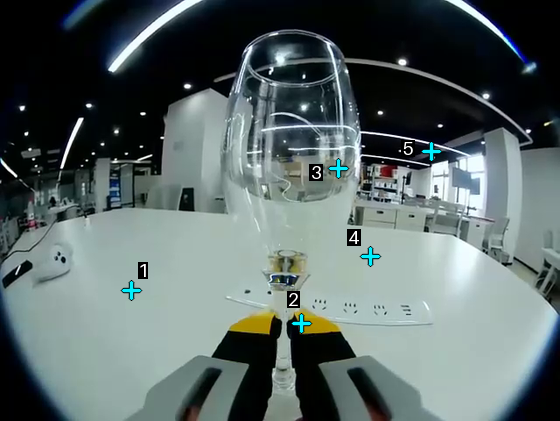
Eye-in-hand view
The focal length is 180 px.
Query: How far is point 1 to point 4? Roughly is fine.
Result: 21 in
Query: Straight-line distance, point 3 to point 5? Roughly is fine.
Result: 256 in
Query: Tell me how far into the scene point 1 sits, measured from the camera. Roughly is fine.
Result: 9 in
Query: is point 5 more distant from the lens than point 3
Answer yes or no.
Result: yes
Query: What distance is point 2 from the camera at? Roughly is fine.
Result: 3 in
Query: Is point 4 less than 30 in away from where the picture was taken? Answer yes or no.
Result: yes
